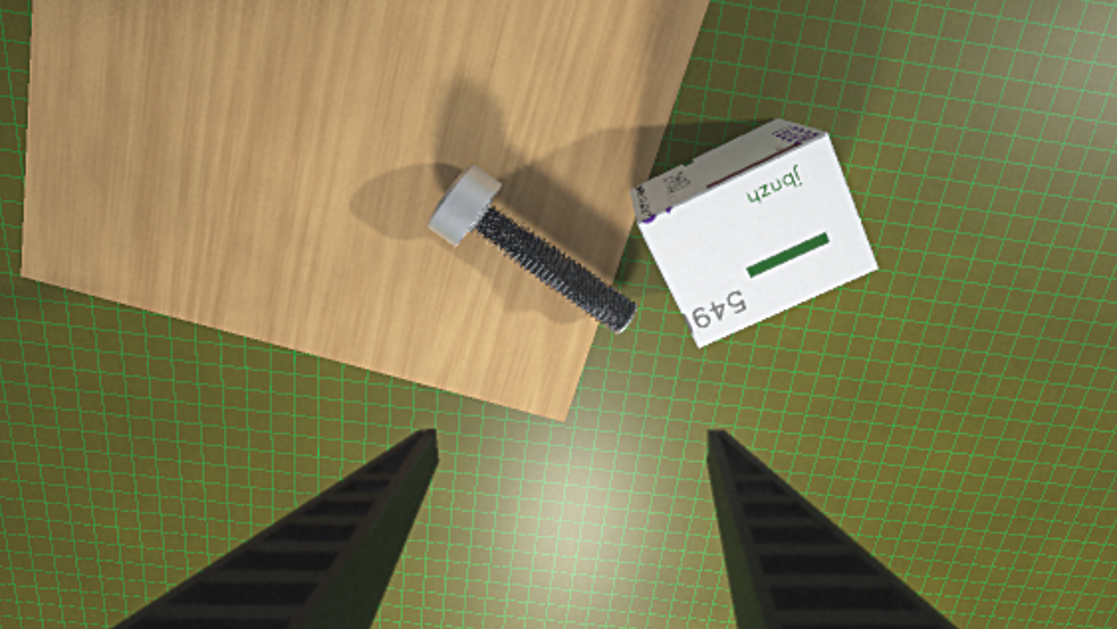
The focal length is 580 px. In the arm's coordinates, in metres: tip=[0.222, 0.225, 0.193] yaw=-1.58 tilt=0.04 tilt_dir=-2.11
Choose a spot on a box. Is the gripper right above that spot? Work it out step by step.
Box: pixel (752, 229)
Going straight down, the gripper lands at: (588, 231)
Gap right in the picture ≈ 0.056 m
Gap up in the picture ≈ 0.016 m
Picture right, in the arm's axes = (cos(yaw), sin(yaw)) = (cos(-1.58), sin(-1.58)) = (-0.009, -1.000)
Picture up, in the arm's axes = (-sin(yaw), cos(yaw)) = (1.000, -0.009)
Move = gap right · picture right + gap up · picture up = 0.056 · (-0.009, -1.000) + 0.016 · (1.000, -0.009) = (0.015, -0.056) m
Target = tip + move = (0.222, 0.225) + (0.015, -0.056) = (0.237, 0.169) m
Length of the move = √(0.015² + (-0.056)²) = 0.058 m
Lined up (within 0.02 m)? 0.058 ≥ 0.02, so no
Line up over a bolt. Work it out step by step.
Bolt: pixel (526, 249)
Going straight down, the gripper lands at: (588, 231)
Gap right in the picture ≈ -0.024 m
Gap up in the picture ≈ 0.000 m
Picture right, in the arm's axes = (cos(yaw), sin(yaw)) = (cos(-1.58), sin(-1.58)) = (-0.009, -1.000)
Picture up, in the arm's axes = (-sin(yaw), cos(yaw)) = (1.000, -0.009)
Move = gap right · picture right + gap up · picture up = -0.024 · (-0.009, -1.000) + 0.000 · (1.000, -0.009) = (0.000, 0.024) m
Target = tip + move = (0.222, 0.225) + (0.000, 0.024) = (0.222, 0.249) m
Length of the move = √(0.000² + 0.024²) = 0.024 m
Already lined up (within 0.02 m)? 0.024 ≥ 0.02, so no
